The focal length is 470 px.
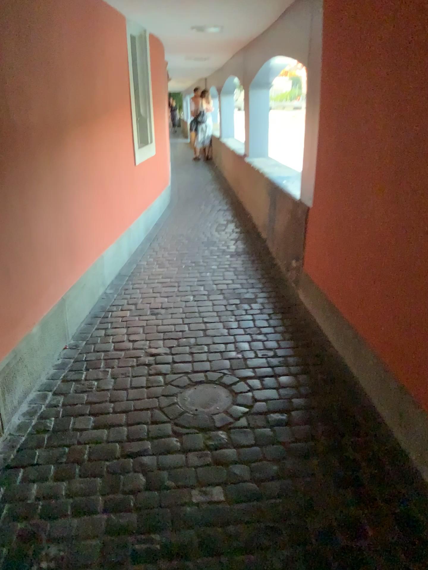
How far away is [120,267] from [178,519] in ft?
8.47

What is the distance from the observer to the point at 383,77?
195cm

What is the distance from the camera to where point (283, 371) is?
2406 millimetres

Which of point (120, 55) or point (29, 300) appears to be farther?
point (120, 55)

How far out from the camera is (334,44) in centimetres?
253

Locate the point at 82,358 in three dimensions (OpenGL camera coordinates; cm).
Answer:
(-71, -43, -257)

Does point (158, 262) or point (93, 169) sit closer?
point (93, 169)

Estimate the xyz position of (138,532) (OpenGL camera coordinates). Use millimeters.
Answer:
(-244, -827, -1540)

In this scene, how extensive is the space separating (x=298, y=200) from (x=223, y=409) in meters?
2.10

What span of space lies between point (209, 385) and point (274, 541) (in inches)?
35.1

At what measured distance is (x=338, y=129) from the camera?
252 cm

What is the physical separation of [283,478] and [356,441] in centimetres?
38

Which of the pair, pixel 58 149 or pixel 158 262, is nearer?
pixel 58 149

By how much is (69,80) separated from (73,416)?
188cm

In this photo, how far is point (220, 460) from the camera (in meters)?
1.83

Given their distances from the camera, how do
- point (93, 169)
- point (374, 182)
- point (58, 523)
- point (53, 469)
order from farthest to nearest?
point (93, 169), point (374, 182), point (53, 469), point (58, 523)

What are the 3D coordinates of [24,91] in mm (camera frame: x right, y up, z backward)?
(-862, 858, -2160)

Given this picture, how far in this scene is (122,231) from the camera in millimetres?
4055

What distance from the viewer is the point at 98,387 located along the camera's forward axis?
7.58 feet

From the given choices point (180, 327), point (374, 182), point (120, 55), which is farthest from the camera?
point (120, 55)

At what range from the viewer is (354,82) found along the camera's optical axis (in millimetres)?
2262

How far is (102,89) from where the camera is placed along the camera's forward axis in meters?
3.42

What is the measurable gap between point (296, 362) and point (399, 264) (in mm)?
837
